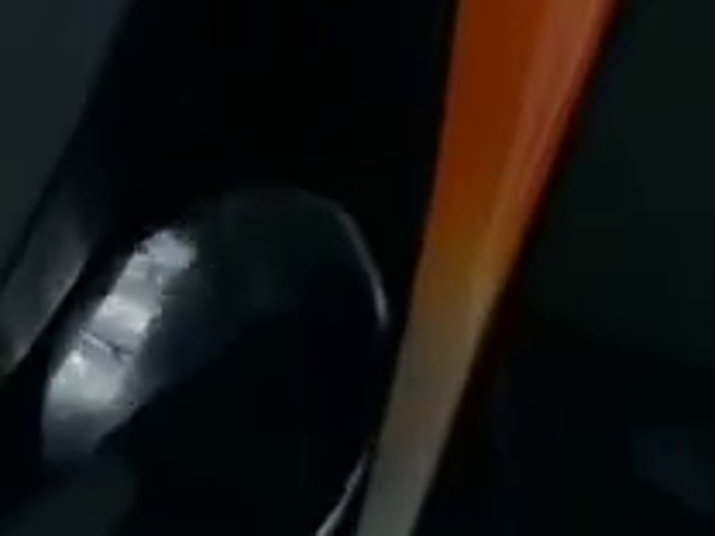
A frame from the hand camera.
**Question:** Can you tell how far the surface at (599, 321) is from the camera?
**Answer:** 11.3 centimetres

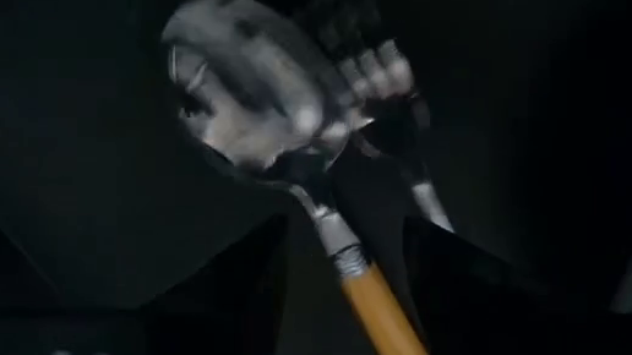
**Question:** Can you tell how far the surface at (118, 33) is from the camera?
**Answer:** 10.2 centimetres

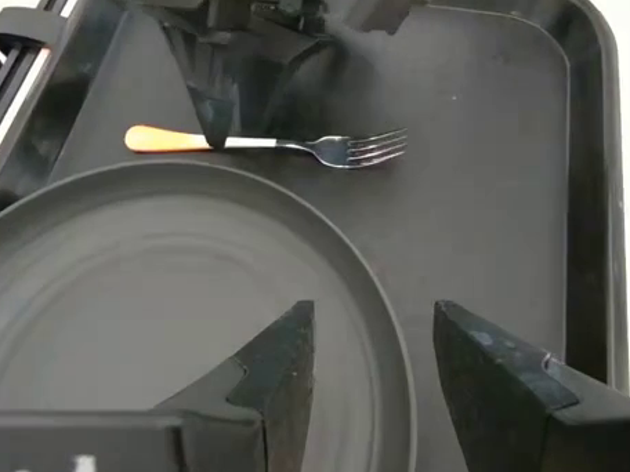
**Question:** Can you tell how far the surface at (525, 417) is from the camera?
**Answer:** 6.3 centimetres

